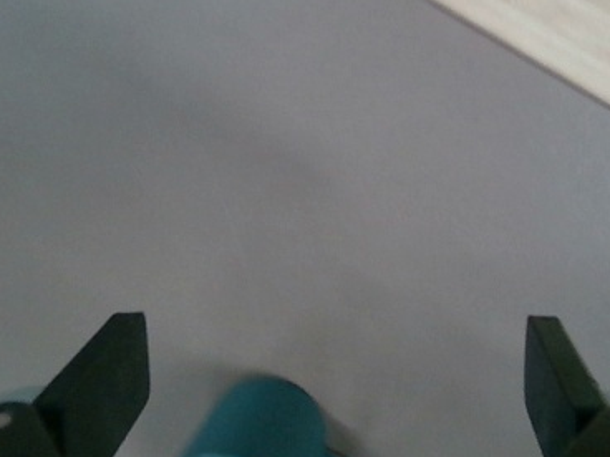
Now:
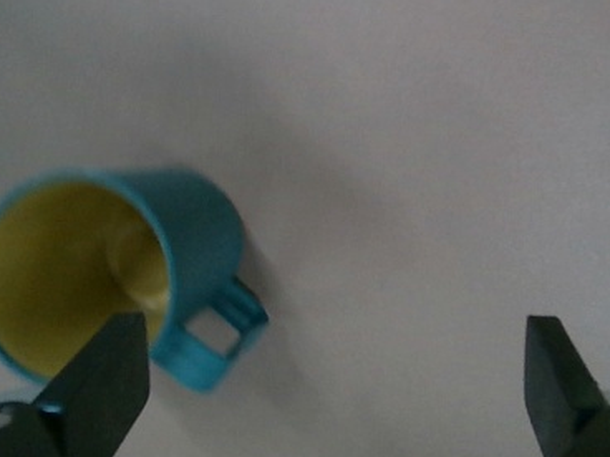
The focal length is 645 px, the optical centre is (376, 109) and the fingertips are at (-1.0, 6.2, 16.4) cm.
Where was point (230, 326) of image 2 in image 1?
out of view
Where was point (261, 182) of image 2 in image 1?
[323, 367]
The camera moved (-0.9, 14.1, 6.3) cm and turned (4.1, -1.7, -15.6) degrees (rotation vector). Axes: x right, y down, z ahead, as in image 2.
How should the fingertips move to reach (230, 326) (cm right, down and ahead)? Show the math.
Same point in image 1: out of view, so can't triangulate
Depth: about 31.8 cm
Right of the camera = (x - centre x) * depth / focal length = (230 - 376) * 31.8 / 645 = -7.2 cm
Down from the camera = (y - centre y) * depth / focal length = (326 - 109) * 31.8 / 645 = 10.7 cm
Offset = (right, down, depth) - fingertips = (-7.2, 10.7, 31.8) - (-1.0, 6.2, 16.4) = (-6.2, 4.5, 15.4) cm
Would closing now pinch that exact spot? no
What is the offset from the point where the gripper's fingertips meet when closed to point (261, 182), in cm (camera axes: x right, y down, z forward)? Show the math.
Same point in image 1: (323, 367)
Lens distortion: small
Without the rotation = (323, 367) rotated by (-4.1, 1.7, 15.6) degrees = (265, 398)
Parallax in y = 398 - 182 = 216 px
Pixels from centre = 398 - 109 = 289 px
Depth = (focal length * move down - pixels from centre * move ahead) / parallax = (645 * 14.1 - 289 * 6.3) / 216 = (9094.5 - 1820.7) / 216 = 7273.8 / 216 = 33.7 cm
Right of the camera = (x - centre x) * depth / focal length = (261 - 376) * 33.7 / 645 = -6.0 cm
Down from the camera = (y - centre y) * depth / focal length = (182 - 109) * 33.7 / 645 = 3.8 cm
Offset = (right, down, depth) - fingertips = (-6.0, 3.8, 33.7) - (-1.0, 6.2, 16.4) = (-5.0, -2.4, 17.3) cm
Would closing now pinch that exact spot? no
